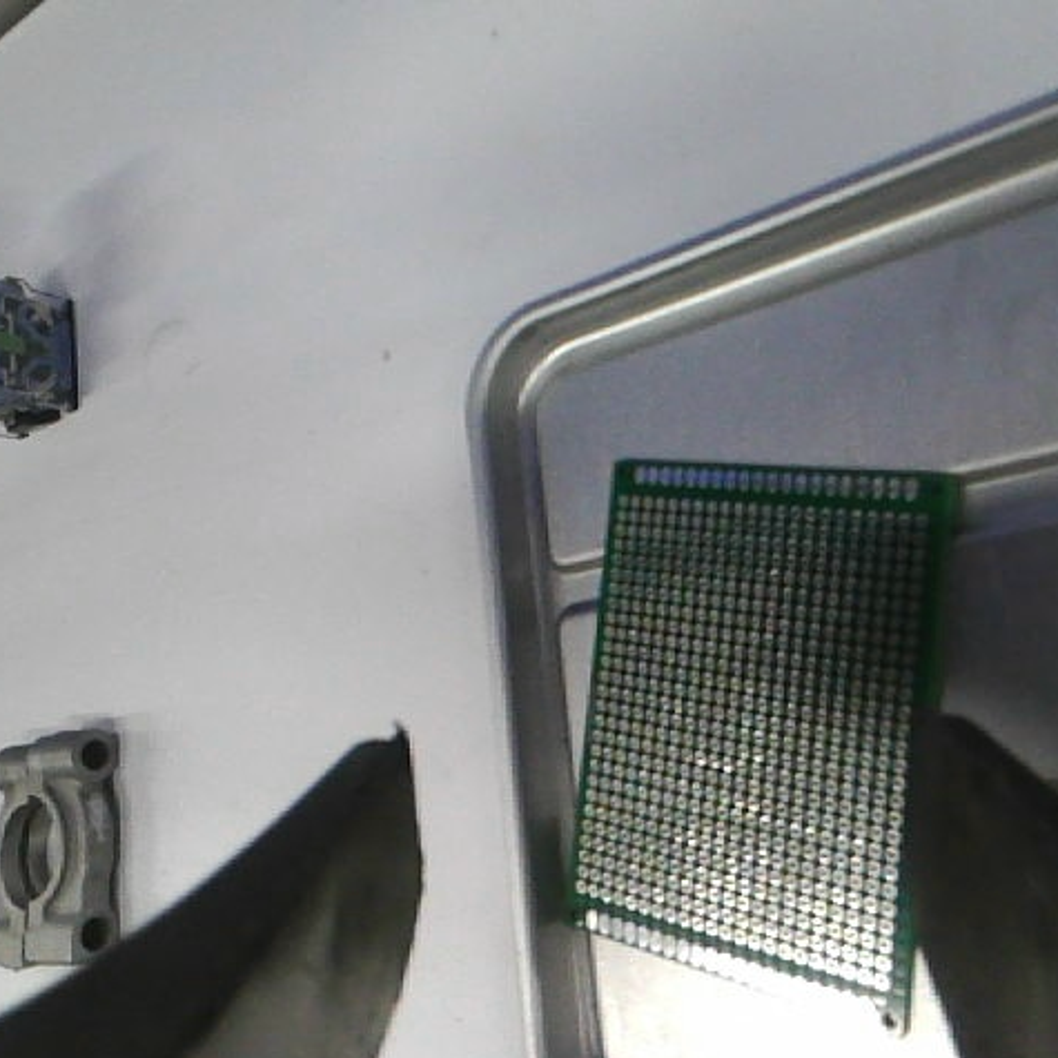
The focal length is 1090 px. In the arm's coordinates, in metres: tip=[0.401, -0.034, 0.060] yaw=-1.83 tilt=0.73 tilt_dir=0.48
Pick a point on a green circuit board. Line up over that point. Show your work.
Green circuit board: pixel (767, 662)
Where the gripper would land: (859, 770)
Error right in the picture ≈ -0.014 m
Error up in the picture ≈ 0.016 m
Picture right, in the arm's axes = (cos(yaw), sin(yaw)) = (cos(-1.83), sin(-1.83)) = (-0.256, -0.967)
Picture up, in the arm's axes = (-sin(yaw), cos(yaw)) = (0.967, -0.256)
Move = error right × picture right + error up × picture up = -0.014 × (-0.256, -0.967) + 0.016 × (0.967, -0.256) = (0.019, 0.009) m
Target = tip + move = (0.401, -0.034) + (0.019, 0.009) = (0.420, -0.025) m
Distance to move = √(0.019² + 0.009²) = 0.021 m
Lined up before moving (within 0.02 m)? 0.021 ≥ 0.02, so no
